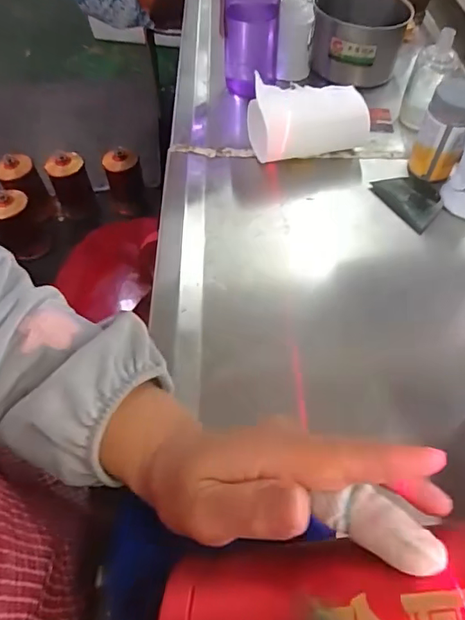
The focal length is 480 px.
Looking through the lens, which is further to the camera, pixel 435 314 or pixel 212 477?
pixel 435 314

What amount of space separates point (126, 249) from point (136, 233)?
0.039 m

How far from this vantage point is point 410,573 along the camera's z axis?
207 mm

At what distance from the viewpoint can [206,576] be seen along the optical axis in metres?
0.241

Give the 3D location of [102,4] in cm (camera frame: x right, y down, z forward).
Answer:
(-32.9, -77.1, 114.4)

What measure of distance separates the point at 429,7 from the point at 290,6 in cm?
37.9

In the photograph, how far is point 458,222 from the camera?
515 mm

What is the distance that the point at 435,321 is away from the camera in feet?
1.933

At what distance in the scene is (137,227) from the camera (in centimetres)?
85.8

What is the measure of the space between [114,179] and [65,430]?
1144 millimetres

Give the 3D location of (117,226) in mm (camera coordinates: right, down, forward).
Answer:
(-201, -152, 860)

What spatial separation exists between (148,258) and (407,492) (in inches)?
28.03

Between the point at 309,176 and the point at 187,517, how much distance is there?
417 millimetres

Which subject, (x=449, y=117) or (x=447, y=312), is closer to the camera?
(x=449, y=117)

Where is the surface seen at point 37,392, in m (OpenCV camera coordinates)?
(-0.108, 0.044, 0.293)

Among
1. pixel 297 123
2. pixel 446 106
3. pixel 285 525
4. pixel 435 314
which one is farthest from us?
pixel 435 314

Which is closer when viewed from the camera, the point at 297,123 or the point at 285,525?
the point at 285,525

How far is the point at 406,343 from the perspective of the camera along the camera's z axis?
0.612 m

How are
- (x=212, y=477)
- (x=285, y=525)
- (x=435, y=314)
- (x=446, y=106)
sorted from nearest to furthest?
1. (x=285, y=525)
2. (x=212, y=477)
3. (x=446, y=106)
4. (x=435, y=314)

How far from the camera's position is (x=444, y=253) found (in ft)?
1.782

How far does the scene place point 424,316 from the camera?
592 millimetres

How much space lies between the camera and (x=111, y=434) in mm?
301

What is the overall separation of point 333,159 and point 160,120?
1.192 metres
